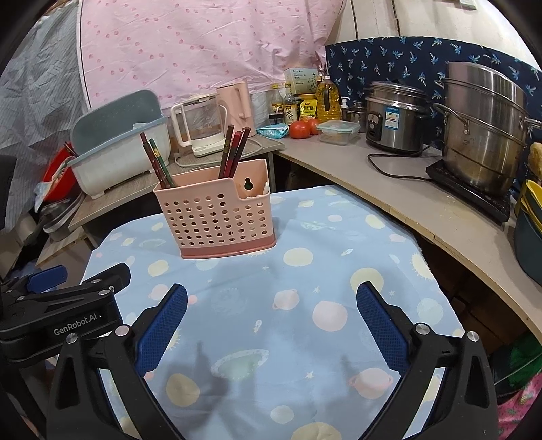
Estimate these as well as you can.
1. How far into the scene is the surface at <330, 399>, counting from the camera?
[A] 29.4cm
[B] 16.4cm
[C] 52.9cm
B
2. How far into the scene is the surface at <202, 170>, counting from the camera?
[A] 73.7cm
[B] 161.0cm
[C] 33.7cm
C
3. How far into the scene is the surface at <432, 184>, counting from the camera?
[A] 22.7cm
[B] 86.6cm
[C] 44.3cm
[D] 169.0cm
C
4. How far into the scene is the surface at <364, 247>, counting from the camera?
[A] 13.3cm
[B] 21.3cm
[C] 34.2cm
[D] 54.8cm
C
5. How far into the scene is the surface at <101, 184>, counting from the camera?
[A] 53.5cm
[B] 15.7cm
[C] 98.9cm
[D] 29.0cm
A
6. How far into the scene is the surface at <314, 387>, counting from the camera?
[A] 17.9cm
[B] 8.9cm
A
